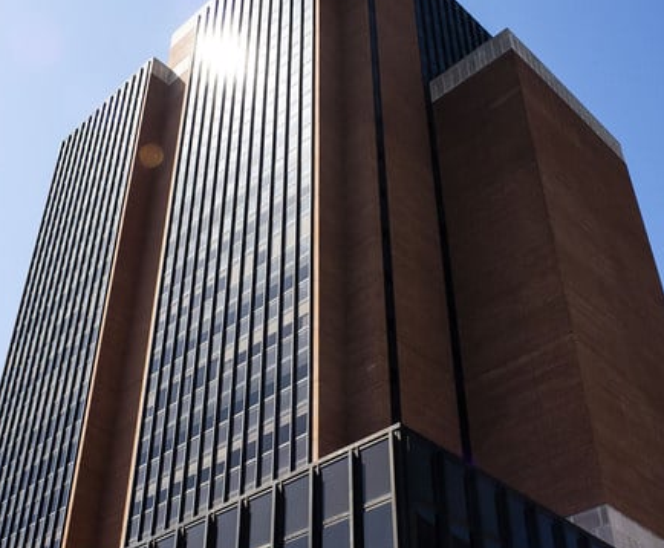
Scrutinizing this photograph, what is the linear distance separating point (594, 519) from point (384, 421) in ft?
54.4

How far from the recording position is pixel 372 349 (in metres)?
75.4

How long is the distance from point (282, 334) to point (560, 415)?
23.2m

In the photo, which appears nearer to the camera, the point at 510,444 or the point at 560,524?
the point at 560,524

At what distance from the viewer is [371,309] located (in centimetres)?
7804

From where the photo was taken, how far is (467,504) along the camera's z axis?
32.9 meters

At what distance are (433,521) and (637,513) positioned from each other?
46.3 meters

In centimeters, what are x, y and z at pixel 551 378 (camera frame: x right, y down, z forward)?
(1790, 865, 7796)

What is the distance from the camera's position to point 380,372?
242ft

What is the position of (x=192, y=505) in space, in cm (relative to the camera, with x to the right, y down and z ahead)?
(-1120, 1864, 7579)

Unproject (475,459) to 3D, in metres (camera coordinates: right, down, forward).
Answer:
(11.76, 15.39, 78.30)

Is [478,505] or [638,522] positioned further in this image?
[638,522]

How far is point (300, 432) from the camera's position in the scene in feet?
232

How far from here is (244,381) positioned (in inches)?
3115

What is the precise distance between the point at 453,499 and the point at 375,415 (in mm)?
38837

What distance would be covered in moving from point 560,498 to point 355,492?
43934 millimetres

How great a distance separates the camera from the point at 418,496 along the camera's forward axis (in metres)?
31.1

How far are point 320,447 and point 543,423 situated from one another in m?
19.2

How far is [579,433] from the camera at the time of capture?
240ft

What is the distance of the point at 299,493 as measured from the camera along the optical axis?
3378 cm
